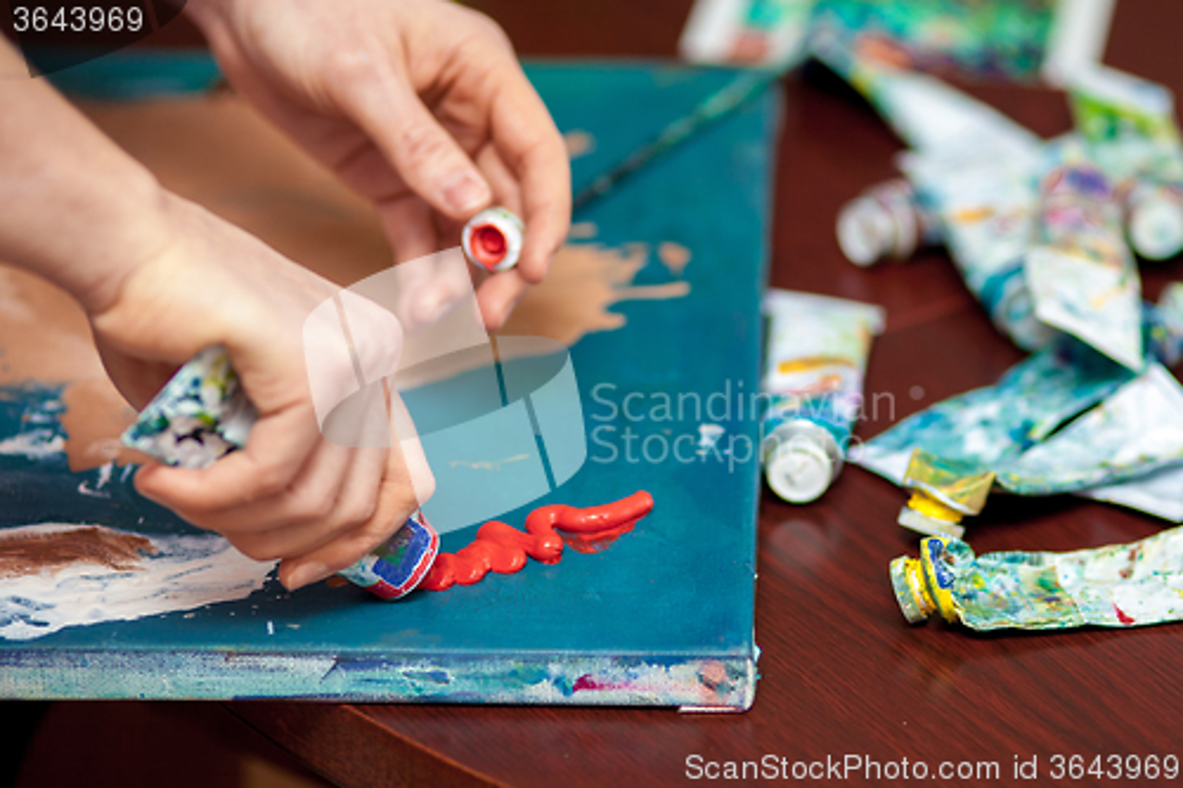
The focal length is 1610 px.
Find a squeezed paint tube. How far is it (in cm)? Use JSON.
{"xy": [225, 427], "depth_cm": 51.2}
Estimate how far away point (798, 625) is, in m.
0.596
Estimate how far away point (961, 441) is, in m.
0.676
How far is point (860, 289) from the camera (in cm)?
80.0
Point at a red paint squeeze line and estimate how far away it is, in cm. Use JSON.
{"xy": [538, 540], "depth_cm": 60.9}
